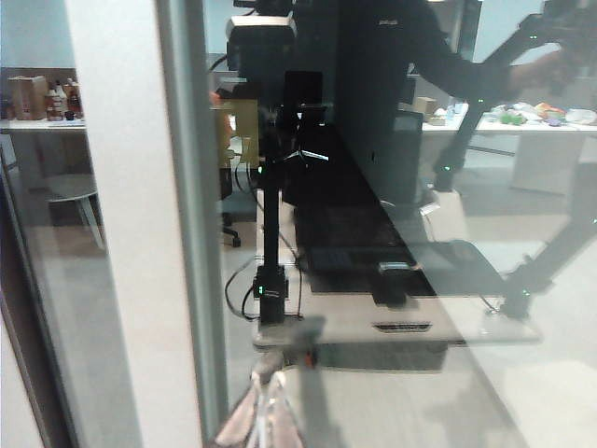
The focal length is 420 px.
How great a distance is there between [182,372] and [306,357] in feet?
2.480

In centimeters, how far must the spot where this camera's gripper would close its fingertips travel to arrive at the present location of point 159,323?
14.7

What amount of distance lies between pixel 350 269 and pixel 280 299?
26.3 centimetres

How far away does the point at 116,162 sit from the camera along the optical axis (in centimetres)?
18.9

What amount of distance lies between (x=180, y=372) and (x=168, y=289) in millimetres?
55

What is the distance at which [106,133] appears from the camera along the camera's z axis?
0.183 m

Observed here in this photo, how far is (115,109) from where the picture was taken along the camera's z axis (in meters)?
0.180

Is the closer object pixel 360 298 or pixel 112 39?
pixel 112 39

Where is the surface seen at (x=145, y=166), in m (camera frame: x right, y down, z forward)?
(-0.073, -0.026, 0.191)

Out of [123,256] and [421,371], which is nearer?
[123,256]

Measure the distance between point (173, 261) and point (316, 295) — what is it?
96.6 centimetres

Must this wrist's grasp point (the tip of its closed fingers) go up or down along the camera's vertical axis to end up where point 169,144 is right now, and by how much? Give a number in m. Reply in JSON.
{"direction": "up", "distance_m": 0.074}

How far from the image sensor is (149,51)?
0.173 m

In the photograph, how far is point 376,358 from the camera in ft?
3.153

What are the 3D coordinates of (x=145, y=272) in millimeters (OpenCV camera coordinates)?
(-80, 23, 212)

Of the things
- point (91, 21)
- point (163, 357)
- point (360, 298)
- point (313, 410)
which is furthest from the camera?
point (360, 298)

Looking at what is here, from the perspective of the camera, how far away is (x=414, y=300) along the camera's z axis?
1.143m

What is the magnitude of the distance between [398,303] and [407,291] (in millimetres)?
69

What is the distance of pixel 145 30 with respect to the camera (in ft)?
0.558

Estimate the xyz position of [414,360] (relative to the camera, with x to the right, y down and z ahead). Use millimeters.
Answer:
(244, 307, 960)

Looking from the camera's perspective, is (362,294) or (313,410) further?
(362,294)

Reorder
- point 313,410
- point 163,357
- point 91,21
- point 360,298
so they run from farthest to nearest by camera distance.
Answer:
point 360,298 → point 313,410 → point 163,357 → point 91,21

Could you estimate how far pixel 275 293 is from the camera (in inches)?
39.85

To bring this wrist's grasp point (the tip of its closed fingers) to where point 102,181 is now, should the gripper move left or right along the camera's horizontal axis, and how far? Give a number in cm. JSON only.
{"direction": "left", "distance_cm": 8.2}

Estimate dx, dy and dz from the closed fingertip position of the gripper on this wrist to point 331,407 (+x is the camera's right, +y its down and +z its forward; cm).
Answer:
(5.9, 32.3, 74.7)

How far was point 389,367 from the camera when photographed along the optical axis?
3.079 feet

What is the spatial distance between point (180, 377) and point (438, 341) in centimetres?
89.2
